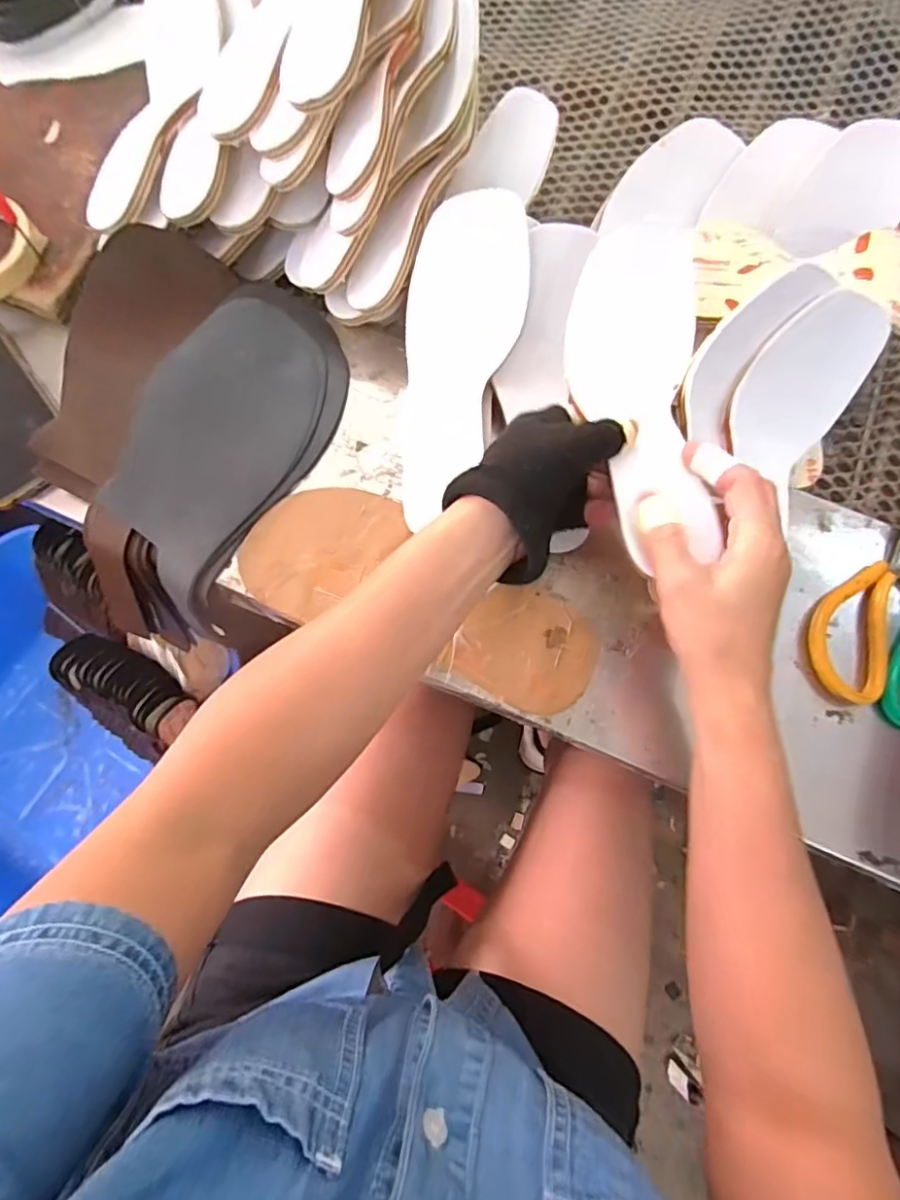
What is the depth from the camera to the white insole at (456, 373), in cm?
39.8
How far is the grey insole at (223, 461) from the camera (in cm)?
41.5
